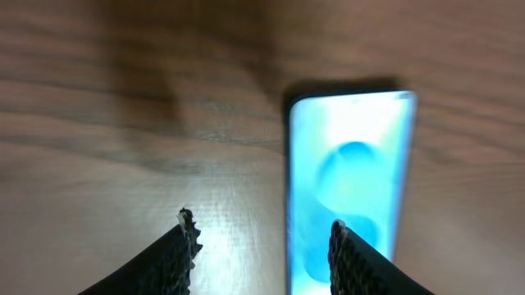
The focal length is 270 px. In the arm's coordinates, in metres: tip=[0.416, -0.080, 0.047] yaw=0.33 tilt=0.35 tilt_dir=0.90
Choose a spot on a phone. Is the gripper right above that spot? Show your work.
Phone: pixel (350, 128)
Going straight down, the gripper lands at: (233, 183)
Gap right in the picture ≈ 0.064 m
Gap up in the picture ≈ 0.030 m
Picture right, in the arm's axes = (cos(yaw), sin(yaw)) = (cos(0.33), sin(0.33)) = (0.946, 0.324)
Picture up, in the arm's axes = (-sin(yaw), cos(yaw)) = (-0.324, 0.946)
Move = gap right × picture right + gap up × picture up = 0.064 × (0.946, 0.324) + 0.030 × (-0.324, 0.946) = (0.051, 0.049) m
Goal = tip + move = (0.416, -0.080) + (0.051, 0.049) = (0.467, -0.031) m
Distance to move = √(0.051² + 0.049²) = 0.071 m
Lined up (within 0.02 m)? 0.071 ≥ 0.02, so no
